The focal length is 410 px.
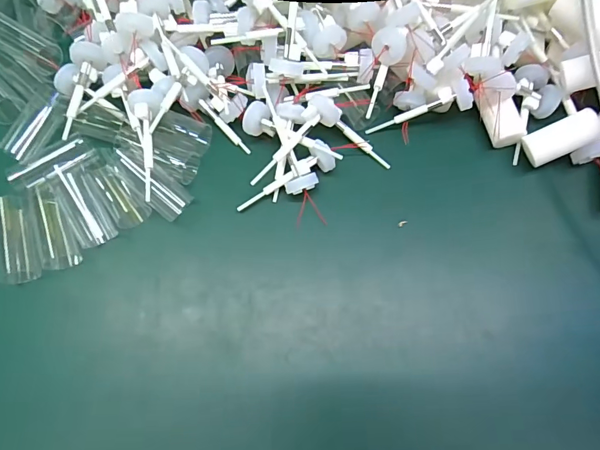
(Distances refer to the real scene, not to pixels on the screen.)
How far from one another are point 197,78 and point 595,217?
26.6 centimetres

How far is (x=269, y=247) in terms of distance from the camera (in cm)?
25.4

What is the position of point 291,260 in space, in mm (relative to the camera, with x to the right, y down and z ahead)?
(-5, 22, 251)

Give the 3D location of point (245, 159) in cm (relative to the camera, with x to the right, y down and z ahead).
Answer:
(-3.6, -4.3, 27.2)

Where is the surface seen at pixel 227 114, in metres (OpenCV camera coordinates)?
(-0.047, -0.071, 0.269)

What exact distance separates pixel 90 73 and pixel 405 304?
24.1 centimetres

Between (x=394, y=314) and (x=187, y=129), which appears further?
(x=187, y=129)

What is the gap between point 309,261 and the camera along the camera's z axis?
251 millimetres

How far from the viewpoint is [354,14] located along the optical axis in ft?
0.82

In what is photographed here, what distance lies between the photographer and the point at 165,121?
0.26 metres

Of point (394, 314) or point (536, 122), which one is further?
point (536, 122)

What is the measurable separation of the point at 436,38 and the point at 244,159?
0.462 feet

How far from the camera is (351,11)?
25.0 centimetres

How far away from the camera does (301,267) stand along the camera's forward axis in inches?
9.84

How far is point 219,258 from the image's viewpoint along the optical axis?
0.25 meters

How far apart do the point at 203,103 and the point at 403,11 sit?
136 millimetres

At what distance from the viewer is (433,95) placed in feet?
0.86

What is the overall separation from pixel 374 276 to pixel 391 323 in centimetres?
2.9

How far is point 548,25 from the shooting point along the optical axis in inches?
10.37

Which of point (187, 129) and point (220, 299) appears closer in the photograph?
point (220, 299)

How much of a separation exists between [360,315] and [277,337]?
0.165 ft
